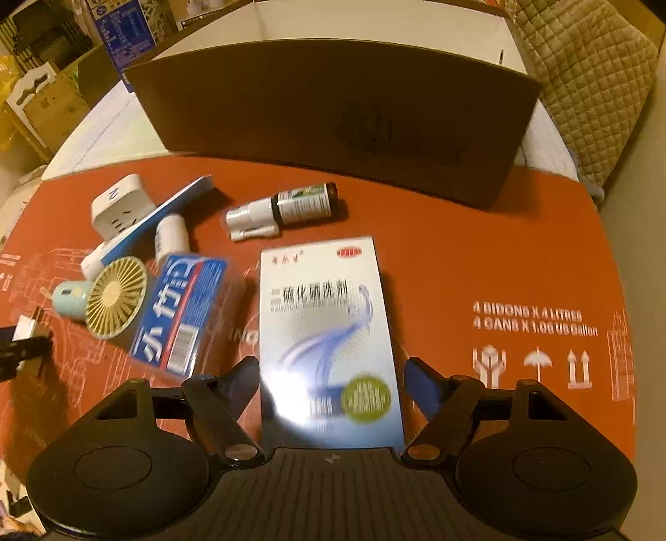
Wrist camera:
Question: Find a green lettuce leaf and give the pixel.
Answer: no green lettuce leaf visible

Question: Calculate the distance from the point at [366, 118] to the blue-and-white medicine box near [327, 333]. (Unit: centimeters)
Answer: 14.6 centimeters

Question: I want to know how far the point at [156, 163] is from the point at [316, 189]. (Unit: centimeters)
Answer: 21.8 centimeters

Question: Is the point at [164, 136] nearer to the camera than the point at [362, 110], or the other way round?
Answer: the point at [362, 110]

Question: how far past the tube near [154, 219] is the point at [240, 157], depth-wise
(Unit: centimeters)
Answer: 6.2 centimeters

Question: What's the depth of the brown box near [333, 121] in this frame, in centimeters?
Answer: 19.8 centimeters

